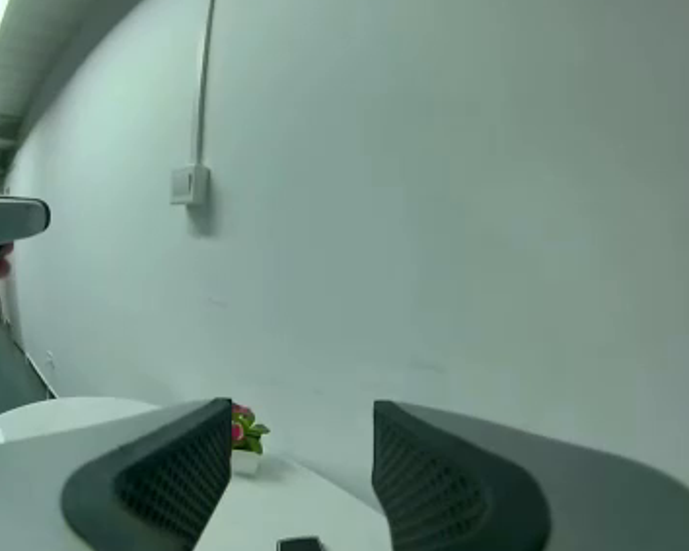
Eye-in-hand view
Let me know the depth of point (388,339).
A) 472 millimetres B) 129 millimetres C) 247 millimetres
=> A)
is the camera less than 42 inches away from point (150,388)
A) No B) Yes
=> B)
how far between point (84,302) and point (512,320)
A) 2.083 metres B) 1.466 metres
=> B)
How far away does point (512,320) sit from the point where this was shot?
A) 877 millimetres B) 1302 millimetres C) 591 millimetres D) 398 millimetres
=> D)
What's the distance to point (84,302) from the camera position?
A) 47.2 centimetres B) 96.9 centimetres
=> B)
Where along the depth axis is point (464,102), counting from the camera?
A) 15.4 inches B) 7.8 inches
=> A)
